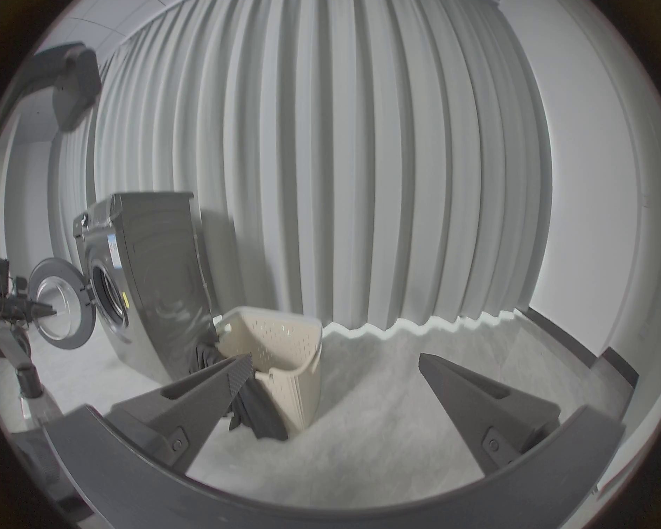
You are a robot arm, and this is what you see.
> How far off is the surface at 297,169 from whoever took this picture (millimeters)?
Approx. 849 mm
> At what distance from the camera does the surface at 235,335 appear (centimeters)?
Approx. 65.6 cm
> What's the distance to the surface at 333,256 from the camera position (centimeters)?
Approx. 99.5 cm
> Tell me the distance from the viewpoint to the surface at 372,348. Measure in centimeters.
Approx. 94.6 cm
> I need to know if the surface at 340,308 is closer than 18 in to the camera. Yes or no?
No
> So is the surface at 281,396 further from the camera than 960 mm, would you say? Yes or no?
No
